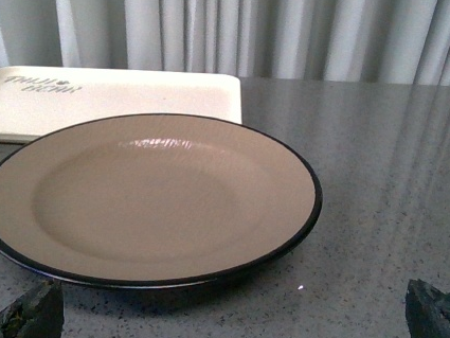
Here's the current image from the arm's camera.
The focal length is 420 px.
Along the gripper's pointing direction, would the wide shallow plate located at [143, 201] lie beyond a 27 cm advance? No.
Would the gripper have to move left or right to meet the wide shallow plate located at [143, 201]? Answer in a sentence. To reach the wide shallow plate located at [143, 201], the hand has to go left.
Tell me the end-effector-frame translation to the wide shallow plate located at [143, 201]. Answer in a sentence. Go 4.6 cm to the left, 9.7 cm down and 20.4 cm forward.
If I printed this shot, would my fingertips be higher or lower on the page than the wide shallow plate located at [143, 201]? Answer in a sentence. In the shot, the fingertips appear lower than the wide shallow plate located at [143, 201].
